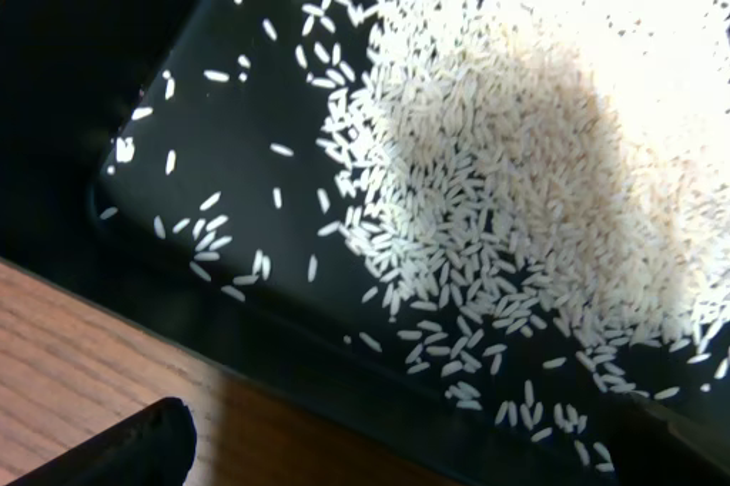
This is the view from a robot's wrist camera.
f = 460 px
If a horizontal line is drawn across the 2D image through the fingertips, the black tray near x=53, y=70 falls above it.
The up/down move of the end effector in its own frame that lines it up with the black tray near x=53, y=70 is 64mm up.
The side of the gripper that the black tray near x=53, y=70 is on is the left.
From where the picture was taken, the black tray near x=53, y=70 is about 111mm away.
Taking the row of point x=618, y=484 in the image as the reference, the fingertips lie above it.
